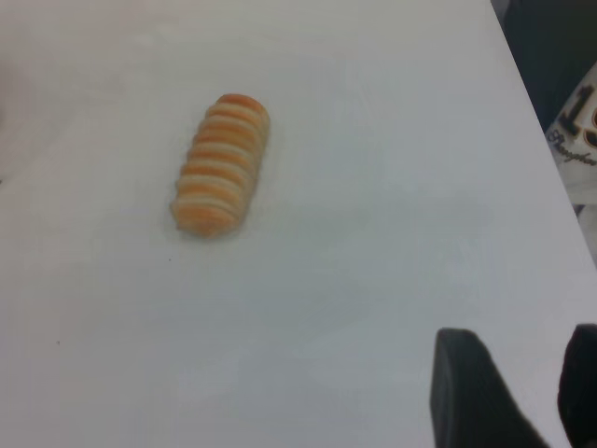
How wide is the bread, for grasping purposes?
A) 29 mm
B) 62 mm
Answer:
B
